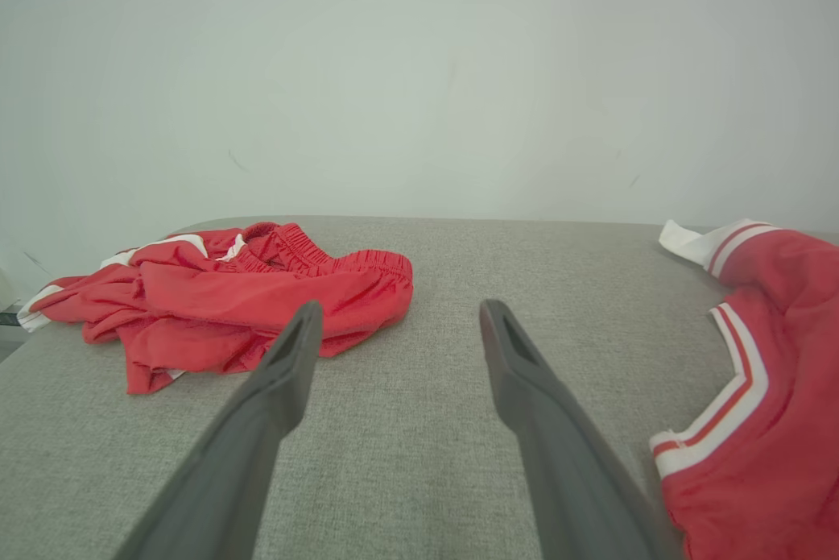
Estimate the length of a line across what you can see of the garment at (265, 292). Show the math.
Real span ≈ 23.4 cm
Edge pixels: (82, 329), (411, 264)
Span in the image = sqrt((411 - 82)^2 + (329 - 264)^2) = 335 px
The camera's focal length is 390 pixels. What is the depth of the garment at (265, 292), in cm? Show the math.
Distance from the camera = focal length * real span / span in the image = 390 * 23.4 / 335 = 27.2 cm
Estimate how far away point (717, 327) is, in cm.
25.6
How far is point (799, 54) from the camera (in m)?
0.46
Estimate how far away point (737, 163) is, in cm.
53.0
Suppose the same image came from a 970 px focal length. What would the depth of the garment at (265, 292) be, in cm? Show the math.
Distance from the camera = focal length * real span / span in the image = 970 * 23.4 / 335 = 67.8 cm
